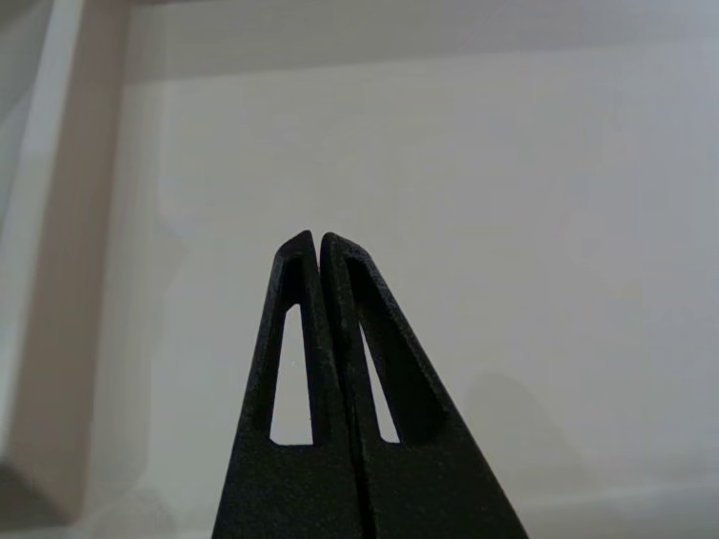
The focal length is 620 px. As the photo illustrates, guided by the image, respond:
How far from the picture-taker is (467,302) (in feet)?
0.79

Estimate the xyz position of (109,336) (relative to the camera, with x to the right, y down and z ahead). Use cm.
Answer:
(-9.4, 2.5, 22.2)

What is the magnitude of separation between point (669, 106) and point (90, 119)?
0.27 metres

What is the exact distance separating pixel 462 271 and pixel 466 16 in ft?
0.60

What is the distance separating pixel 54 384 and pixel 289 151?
15.6 cm

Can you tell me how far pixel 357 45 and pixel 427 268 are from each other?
6.04 inches

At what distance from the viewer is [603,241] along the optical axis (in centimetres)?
26.4

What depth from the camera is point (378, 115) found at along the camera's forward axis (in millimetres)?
306

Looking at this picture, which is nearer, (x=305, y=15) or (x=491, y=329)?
(x=491, y=329)

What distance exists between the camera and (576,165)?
0.29 meters

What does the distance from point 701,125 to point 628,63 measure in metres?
0.05

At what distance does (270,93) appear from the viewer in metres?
0.31

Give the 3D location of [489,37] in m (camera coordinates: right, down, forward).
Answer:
(0.070, -0.126, 0.348)

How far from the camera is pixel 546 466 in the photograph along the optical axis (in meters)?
0.20

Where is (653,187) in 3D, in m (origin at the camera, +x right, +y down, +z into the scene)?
(0.126, -0.035, 0.284)

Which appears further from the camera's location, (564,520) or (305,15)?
(305,15)

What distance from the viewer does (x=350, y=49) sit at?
337mm

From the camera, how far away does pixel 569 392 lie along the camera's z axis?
0.719ft

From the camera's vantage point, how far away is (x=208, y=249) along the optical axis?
9.83 inches

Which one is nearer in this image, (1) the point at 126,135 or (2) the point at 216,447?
(2) the point at 216,447

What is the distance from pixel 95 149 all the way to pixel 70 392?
10.8 cm
